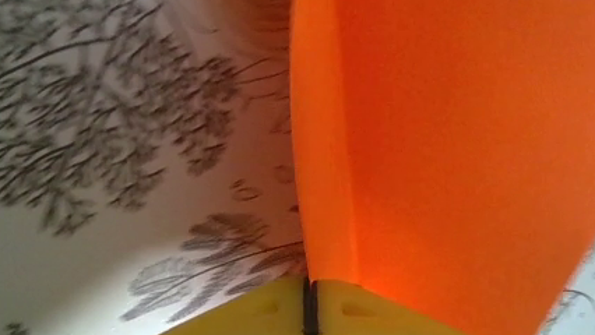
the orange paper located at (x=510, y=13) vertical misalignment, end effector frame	0.04 m up
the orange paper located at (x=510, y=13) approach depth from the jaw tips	0.03 m
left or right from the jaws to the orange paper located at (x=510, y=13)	right
